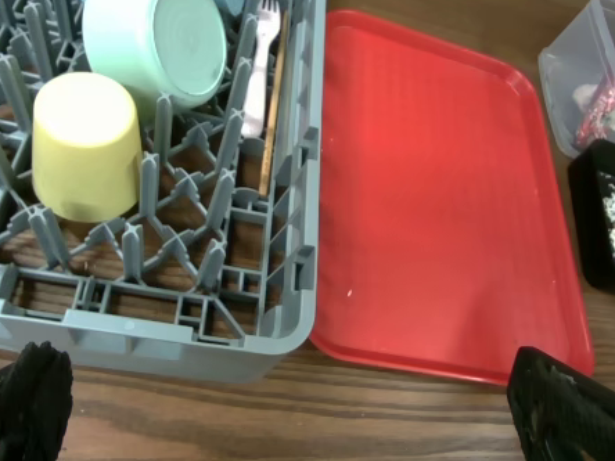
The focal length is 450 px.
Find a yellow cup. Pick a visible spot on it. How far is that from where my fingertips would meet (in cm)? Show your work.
Where the fingertips would meet: at (285, 371), depth ≈ 9.5 cm
Yellow cup: at (87, 140), depth ≈ 25.8 cm
Ahead = object depth − fingertip depth = 25.8 − 9.5 = 16.3 cm
Right of the fingertips ≈ -11.6 cm
Down from the fingertips ≈ -7.6 cm
Total distance = √(ahead² + right² + down²) = √(16.3² + (-11.6)² + (-7.6)²) = 21.4 cm
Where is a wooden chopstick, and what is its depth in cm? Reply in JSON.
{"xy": [284, 25], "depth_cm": 48.5}
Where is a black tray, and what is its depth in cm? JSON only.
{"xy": [608, 158], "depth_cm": 54.9}
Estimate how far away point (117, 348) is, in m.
0.27
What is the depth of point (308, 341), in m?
0.36
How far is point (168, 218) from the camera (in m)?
0.37
